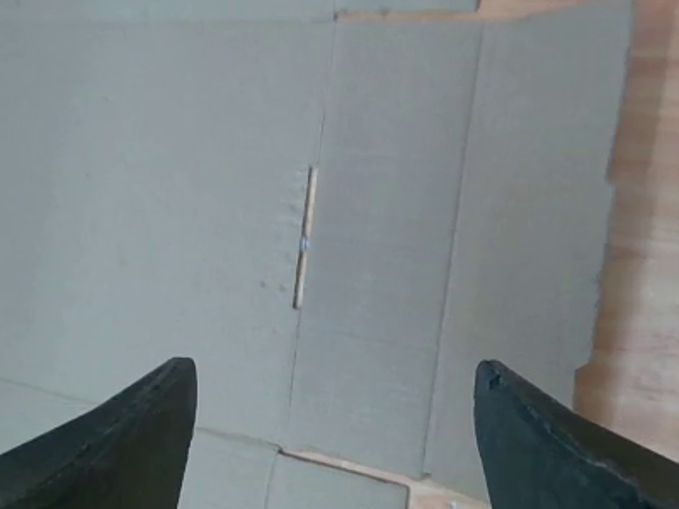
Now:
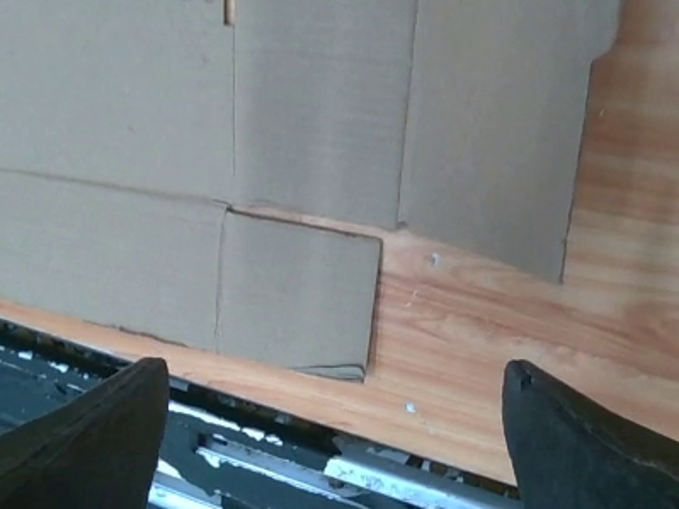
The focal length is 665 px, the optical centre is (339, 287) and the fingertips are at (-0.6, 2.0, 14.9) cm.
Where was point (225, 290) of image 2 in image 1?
out of view
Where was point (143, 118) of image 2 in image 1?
[216, 371]
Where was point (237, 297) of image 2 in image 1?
out of view
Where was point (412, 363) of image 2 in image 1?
out of view
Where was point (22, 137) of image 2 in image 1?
[110, 376]
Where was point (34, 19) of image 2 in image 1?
[140, 288]
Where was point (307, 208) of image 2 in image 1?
[346, 455]
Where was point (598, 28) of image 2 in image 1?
[578, 347]
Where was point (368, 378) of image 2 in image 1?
out of view
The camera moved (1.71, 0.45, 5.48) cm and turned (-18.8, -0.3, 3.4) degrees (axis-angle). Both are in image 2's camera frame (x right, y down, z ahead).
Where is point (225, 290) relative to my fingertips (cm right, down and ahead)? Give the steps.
Same point in image 1: out of view, so can't triangulate
Depth by eye ≈ 25.3 cm
Right of the camera = (x − centre x) × depth ÷ focal length = (225 − 339) × 25.3 ÷ 665 = -4.3 cm
Down from the camera = (y − centre y) × depth ÷ focal length = (290 − 287) × 25.3 ÷ 665 = 0.1 cm
Offset = (right, down, depth) − fingertips = (-4.3, 0.1, 25.3) − (-0.6, 2.0, 14.9) = (-3.7, -1.9, 10.4) cm
Is that point where the fingertips would close? no
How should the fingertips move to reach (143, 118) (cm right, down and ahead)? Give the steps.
Same point in image 1: (216, 371)
Lens distortion: small
Corrected for the turn = (216, 371) rotated by (18.8, 0.3, -3.4) degrees = (217, 158)
Shift in x = 217 − 143 = 74 px
Pixels from centre = 217 − 339 = -122 px
Depth = (focal length × move right − pixels from centre × move ahead) ÷ shift = (665 × 1.71 − (-122) × 5.48) ÷ 74 = (1137.15 − (-668.56)) ÷ 74 = 1805.71 ÷ 74 = 24.4 cm
Right of the camera = (x − centre x) × depth ÷ focal length = (143 − 339) × 24.4 ÷ 665 = -7.2 cm
Down from the camera = (y − centre y) × depth ÷ focal length = (118 − 287) × 24.4 ÷ 665 = -6.2 cm
Offset = (right, down, depth) − fingertips = (-7.2, -6.2, 24.4) − (-0.6, 2.0, 14.9) = (-6.6, -8.2, 9.5) cm
Is that point where the fingertips would close? no
